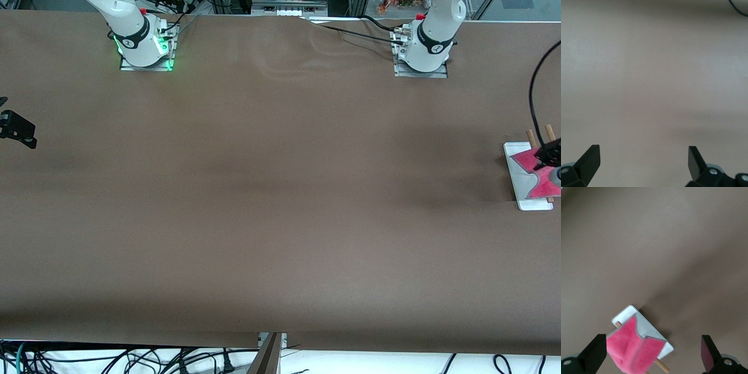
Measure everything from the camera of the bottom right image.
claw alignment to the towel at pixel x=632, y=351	0.084 m left, then 0.179 m down.
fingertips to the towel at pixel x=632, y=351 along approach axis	0.281 m.
